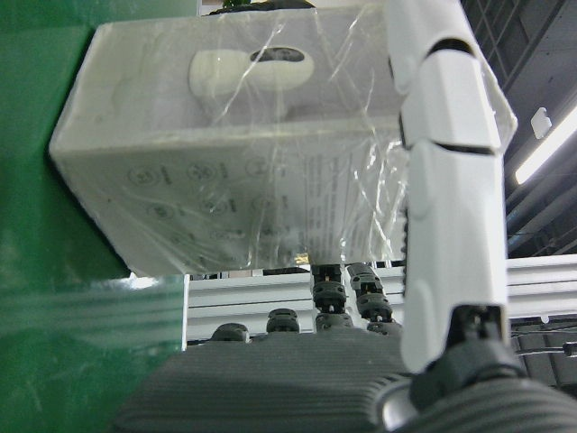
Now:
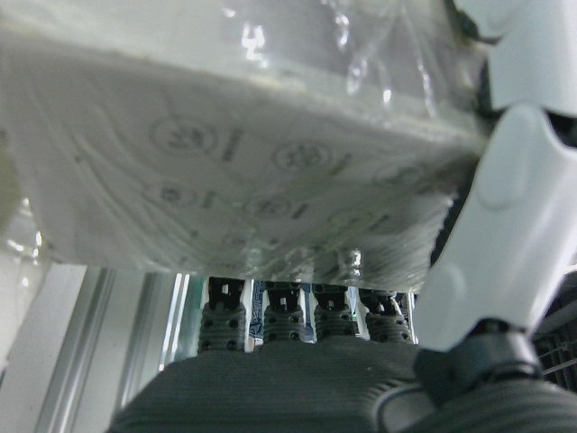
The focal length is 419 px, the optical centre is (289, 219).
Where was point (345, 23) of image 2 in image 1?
out of view
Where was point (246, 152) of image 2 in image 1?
moved
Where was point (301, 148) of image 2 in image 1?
moved
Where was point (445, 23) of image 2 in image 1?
out of view
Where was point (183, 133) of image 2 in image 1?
moved
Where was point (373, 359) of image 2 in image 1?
on the gripper
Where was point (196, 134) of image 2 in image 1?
moved
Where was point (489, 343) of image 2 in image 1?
on the gripper
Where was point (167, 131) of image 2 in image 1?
moved
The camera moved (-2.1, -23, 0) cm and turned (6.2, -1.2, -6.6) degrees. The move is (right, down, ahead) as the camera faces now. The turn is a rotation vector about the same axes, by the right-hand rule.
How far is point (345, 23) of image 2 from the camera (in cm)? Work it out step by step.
Match in image 1: out of view, so can't triangulate
Estimated depth ≈ 8.5 cm
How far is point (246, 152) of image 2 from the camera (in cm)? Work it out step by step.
Match in image 1: it moved, so can't triangulate
Estimated depth ≈ 8.5 cm
